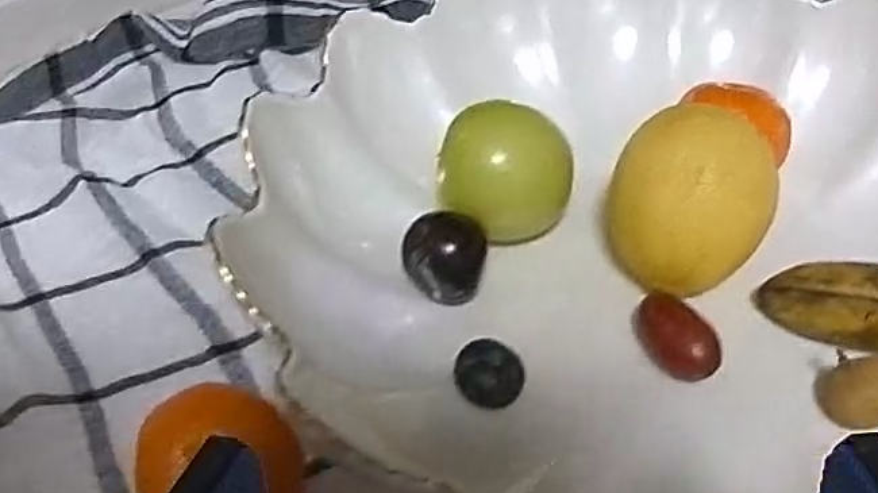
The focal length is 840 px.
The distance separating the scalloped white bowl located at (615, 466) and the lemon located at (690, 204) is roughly eight centimetres.
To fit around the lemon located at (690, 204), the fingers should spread five centimetres.
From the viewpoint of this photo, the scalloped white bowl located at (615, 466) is twenty-three centimetres away.
